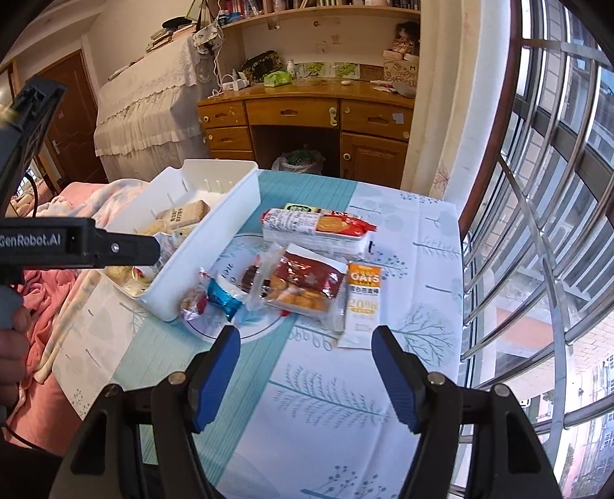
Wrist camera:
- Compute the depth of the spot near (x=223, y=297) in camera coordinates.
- Maybe 287 millimeters.
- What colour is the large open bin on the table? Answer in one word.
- White
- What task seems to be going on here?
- Packaged snacks seem to be being moved between the table and a bin.
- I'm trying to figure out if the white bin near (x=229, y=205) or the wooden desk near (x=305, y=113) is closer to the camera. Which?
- It looks like the white bin is nearer.
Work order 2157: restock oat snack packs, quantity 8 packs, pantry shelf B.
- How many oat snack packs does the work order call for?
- The work order calls for 8 packs.
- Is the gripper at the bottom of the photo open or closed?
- The gripper is open, with its two fingers spread apart.
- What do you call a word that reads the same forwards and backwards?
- A palindrome
